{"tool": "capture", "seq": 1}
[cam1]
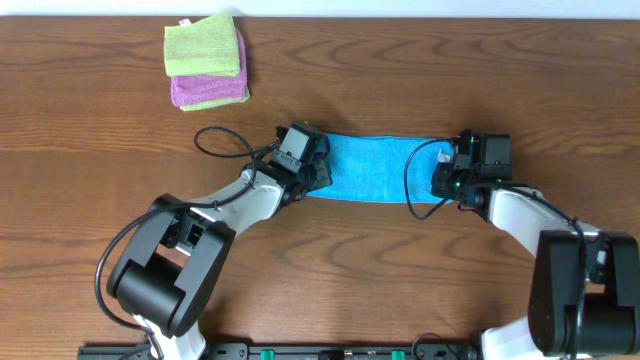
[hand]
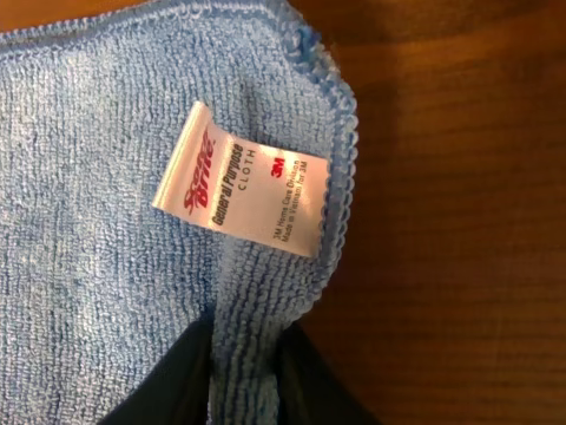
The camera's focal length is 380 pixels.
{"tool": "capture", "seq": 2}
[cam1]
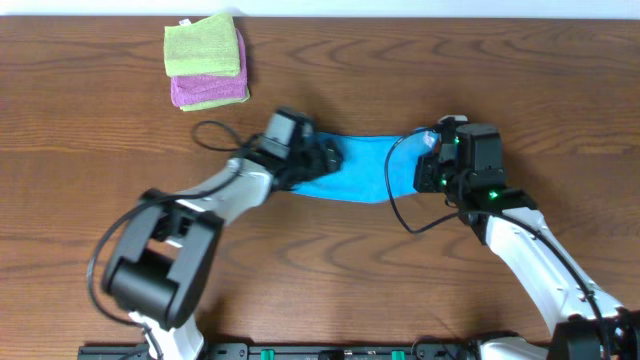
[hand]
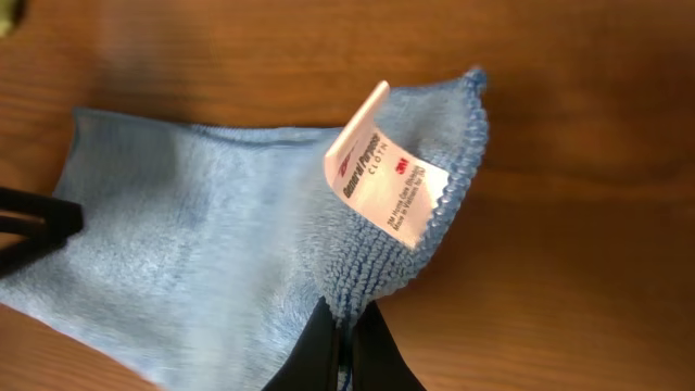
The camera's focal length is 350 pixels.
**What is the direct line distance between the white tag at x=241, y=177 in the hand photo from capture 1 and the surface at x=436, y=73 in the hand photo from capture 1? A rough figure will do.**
0.05 metres

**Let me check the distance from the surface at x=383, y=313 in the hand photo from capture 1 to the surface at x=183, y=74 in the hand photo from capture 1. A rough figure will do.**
0.08 metres

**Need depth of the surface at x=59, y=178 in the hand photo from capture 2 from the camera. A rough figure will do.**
0.26 metres

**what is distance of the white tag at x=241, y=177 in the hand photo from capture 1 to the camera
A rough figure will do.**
0.09 metres

